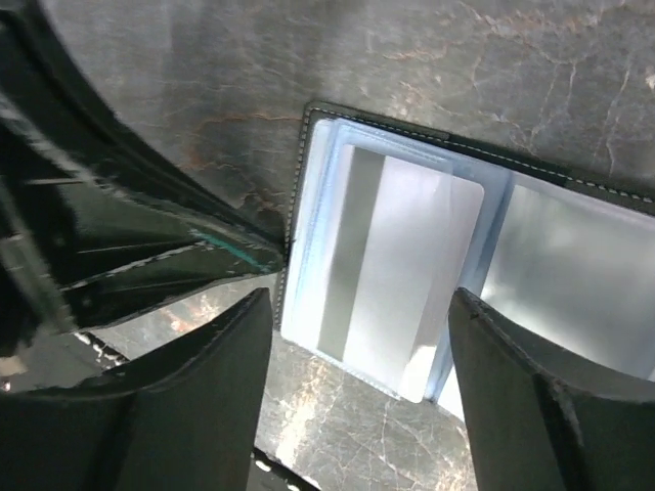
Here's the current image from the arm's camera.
Q: How far is the point at 626,312 from the whitish credit card at 394,266?
A: ~0.080 m
Q: How far is the point at 647,295 from the point at 11,333?
A: ~0.206 m
Q: How far is the point at 565,428 from the point at 71,82?
A: ~0.158 m
Q: How far is the point at 301,380 from the point at 382,352?
A: ~0.059 m
